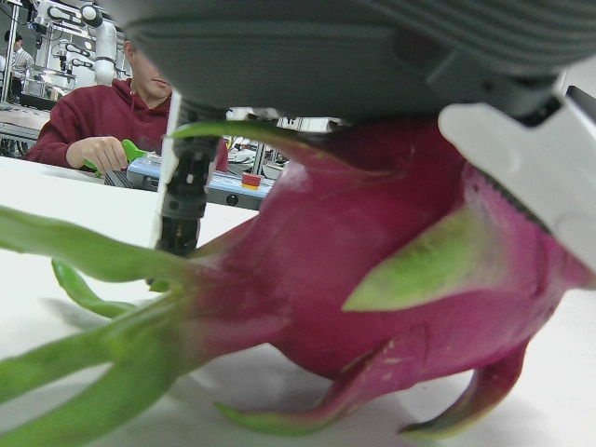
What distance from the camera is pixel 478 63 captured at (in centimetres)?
7.1

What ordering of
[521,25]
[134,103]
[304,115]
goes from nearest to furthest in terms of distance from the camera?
[521,25]
[304,115]
[134,103]

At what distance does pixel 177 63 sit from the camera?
8.7cm

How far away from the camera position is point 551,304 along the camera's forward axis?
0.403 feet

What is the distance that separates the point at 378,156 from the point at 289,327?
0.053 metres

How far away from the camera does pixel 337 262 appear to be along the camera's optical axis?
0.370ft

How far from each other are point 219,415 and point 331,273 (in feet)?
0.200

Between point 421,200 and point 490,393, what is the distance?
0.082 m

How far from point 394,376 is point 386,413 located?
1.68 inches

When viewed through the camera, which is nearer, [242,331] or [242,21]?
[242,21]

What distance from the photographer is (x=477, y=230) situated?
10.6 centimetres

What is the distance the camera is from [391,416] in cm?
15.6

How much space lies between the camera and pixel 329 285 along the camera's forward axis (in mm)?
115

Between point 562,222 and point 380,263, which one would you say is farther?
point 380,263

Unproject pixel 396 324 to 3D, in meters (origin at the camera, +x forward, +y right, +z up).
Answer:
(0.119, 0.027, -0.028)

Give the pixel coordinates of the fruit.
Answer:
(372, 270)

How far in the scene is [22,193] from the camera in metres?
0.367

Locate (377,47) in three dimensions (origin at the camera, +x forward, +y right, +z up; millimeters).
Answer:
(75, 14, 31)
